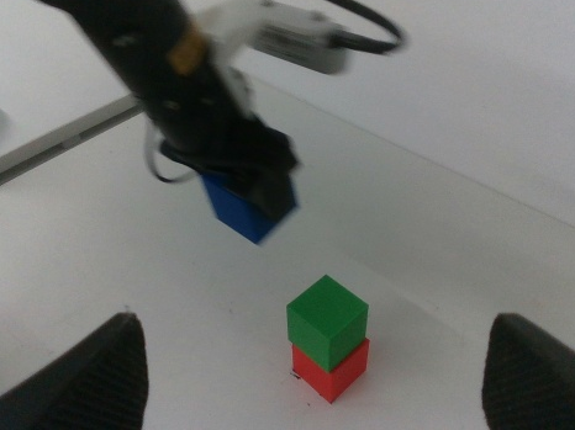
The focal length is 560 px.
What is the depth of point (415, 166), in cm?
75.6
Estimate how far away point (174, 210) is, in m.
0.700
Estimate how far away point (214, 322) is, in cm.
57.6
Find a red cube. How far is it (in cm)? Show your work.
Pixel: (331, 382)
Edges: (298, 375), (365, 369)
Size in pixels = √((365 - 298)² + (375 - 369)²) = 67 px
Actual size ≈ 6.2 cm
Depth = focal length × actual size / size in pixels = 560 × 6.2 / 67 = 51.8 cm
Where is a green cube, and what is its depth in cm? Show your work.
Pixel: (328, 312)
Edges: (301, 295), (354, 348)
Size in pixels = √((354 - 301)² + (348 - 295)²) = 75 px
Actual size ≈ 6.5 cm
Depth = focal length × actual size / size in pixels = 560 × 6.5 / 75 = 48.5 cm
